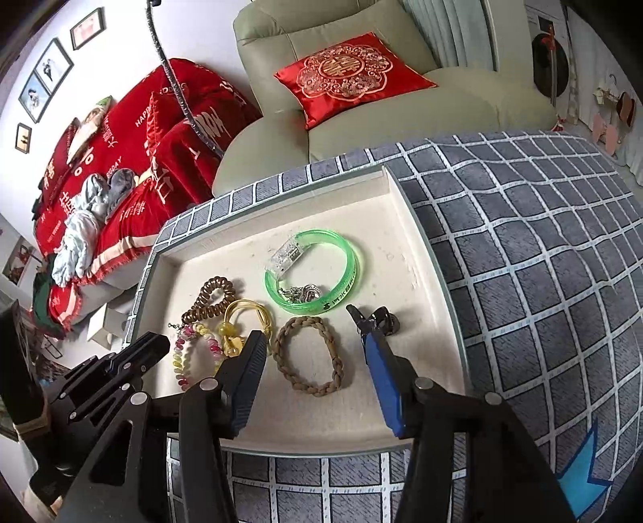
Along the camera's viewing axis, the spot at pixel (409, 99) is 48.9 cm out.
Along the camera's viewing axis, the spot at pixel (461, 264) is 16.3 cm out.
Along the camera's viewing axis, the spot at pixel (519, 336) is 12.0 cm out.
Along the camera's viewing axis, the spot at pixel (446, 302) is 12.5 cm out.
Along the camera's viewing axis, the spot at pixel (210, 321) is 21.9 cm out.
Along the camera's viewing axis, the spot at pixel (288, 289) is 19.9 cm out.
